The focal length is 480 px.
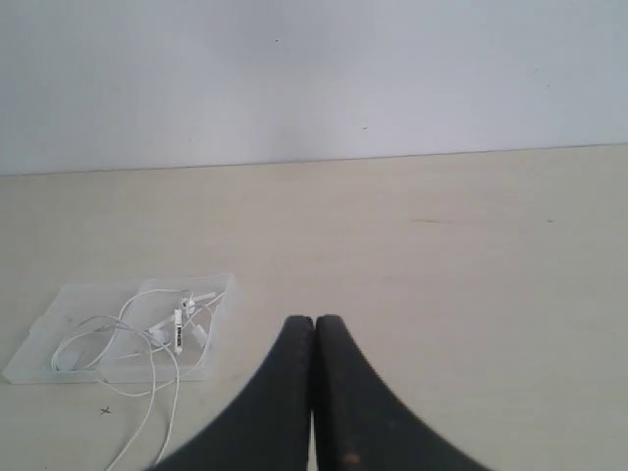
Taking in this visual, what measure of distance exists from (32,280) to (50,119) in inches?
10.88

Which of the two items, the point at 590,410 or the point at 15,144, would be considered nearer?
the point at 590,410

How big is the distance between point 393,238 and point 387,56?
0.699ft

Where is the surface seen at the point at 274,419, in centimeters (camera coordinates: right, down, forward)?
(-0.6, 3.1, 7.3)

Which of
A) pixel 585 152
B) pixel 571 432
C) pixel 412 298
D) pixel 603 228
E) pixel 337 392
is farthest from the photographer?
pixel 585 152

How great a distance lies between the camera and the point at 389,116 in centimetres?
60.0

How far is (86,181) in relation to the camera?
0.73 metres

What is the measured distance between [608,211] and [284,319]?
1.103ft

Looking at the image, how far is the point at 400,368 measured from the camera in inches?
14.77

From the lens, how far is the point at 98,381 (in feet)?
1.36

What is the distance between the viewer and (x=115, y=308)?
0.49 metres

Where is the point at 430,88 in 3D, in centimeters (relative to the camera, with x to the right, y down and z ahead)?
(13.8, -14.9, 56.8)

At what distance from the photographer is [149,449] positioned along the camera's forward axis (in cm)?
35.8

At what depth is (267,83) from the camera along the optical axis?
0.61 meters

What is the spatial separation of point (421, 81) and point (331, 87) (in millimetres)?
107

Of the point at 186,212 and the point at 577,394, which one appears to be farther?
the point at 186,212

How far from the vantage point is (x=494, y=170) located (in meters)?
0.57
